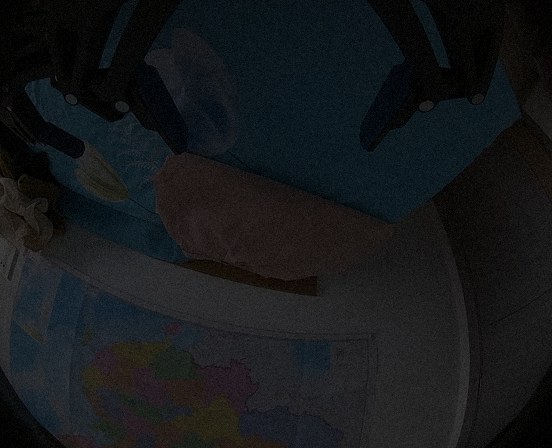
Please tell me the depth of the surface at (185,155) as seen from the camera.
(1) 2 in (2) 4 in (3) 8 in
3
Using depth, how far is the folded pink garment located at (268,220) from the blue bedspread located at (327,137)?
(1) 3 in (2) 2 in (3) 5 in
3
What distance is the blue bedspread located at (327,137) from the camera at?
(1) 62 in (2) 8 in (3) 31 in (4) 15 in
2
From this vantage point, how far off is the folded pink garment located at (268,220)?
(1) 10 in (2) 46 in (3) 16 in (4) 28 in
1
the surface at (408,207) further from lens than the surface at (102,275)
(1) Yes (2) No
2
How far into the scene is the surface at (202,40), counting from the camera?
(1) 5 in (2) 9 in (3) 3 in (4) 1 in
1
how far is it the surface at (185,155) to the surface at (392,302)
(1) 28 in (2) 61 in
1
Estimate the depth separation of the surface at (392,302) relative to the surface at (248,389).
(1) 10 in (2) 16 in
1
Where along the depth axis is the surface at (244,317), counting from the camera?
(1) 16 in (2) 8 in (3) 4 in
1
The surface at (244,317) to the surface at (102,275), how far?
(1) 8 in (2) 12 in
2
